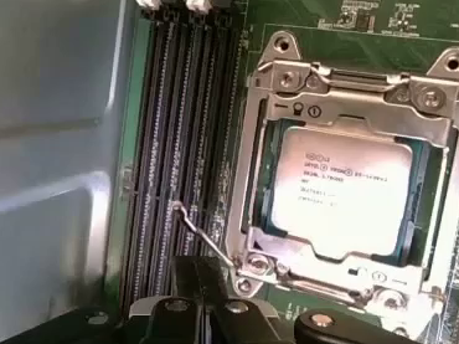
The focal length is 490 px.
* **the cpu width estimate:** 4.3cm
